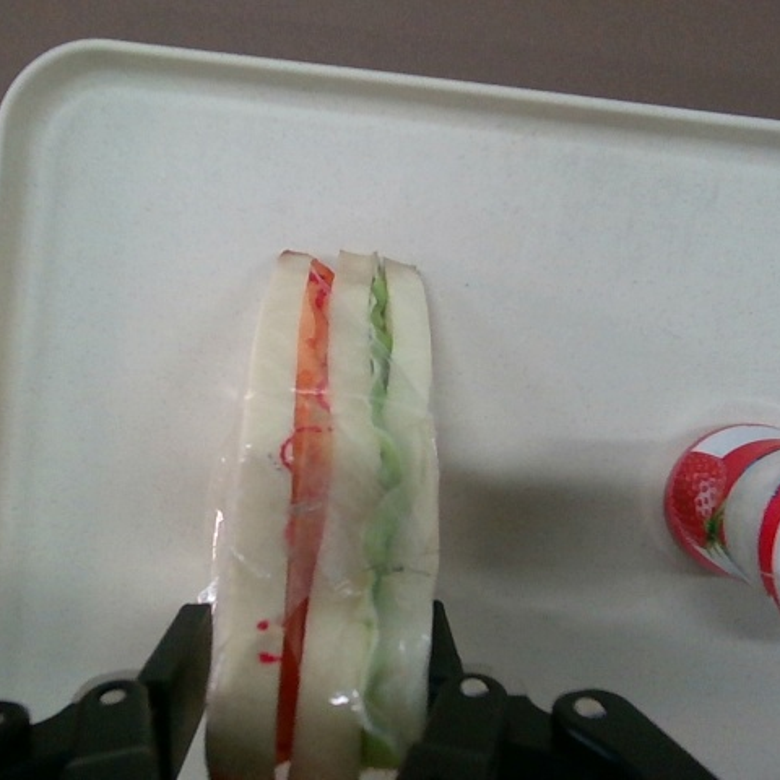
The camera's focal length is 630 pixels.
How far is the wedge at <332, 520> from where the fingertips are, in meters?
0.047 meters away.

